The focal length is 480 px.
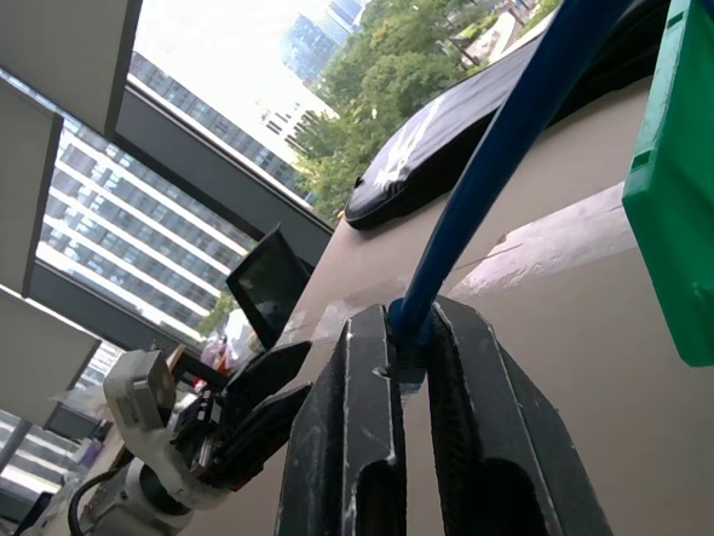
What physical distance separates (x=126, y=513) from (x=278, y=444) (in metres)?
0.137

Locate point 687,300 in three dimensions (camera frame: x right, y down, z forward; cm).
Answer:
(10.9, 1.1, 15.7)

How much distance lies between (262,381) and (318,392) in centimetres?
25.0

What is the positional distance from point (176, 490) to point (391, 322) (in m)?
0.284

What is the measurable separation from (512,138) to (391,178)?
1.908ft

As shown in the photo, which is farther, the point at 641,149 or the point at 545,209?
the point at 545,209

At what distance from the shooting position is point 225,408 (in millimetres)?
302

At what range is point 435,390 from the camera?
78mm

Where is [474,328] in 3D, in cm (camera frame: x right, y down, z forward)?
(2.0, 1.0, 8.1)

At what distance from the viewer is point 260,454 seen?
0.925ft

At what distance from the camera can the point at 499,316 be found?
1.043ft

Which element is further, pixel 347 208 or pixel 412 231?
pixel 347 208

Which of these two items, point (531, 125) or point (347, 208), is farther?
point (347, 208)

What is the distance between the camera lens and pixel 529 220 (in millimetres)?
351

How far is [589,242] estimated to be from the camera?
0.285 metres

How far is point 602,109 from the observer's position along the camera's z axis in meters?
0.361

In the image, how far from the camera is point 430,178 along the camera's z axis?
55.1 cm

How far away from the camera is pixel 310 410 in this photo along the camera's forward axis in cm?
7.0

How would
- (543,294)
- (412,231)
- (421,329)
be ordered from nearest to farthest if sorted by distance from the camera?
(421,329) < (543,294) < (412,231)

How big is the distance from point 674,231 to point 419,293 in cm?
12.5

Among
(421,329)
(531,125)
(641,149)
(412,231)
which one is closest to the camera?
(531,125)

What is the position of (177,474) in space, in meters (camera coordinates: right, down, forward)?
(-0.112, 0.129, 0.298)

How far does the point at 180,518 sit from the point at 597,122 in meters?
0.418
